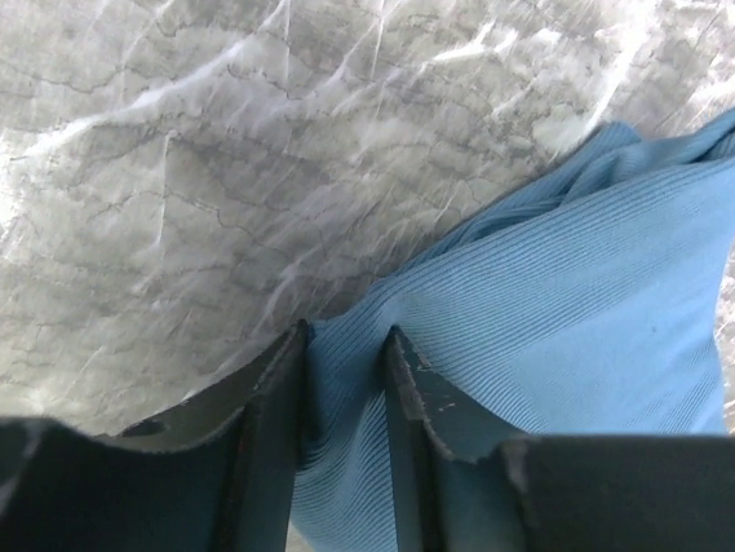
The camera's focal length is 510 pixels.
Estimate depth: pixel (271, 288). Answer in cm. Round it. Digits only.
14
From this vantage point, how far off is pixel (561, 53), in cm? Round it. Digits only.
15
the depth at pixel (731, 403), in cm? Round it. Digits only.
29
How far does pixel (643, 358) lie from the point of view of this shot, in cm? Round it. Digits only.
21
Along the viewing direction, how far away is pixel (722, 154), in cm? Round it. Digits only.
17
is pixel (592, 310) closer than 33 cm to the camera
Yes.
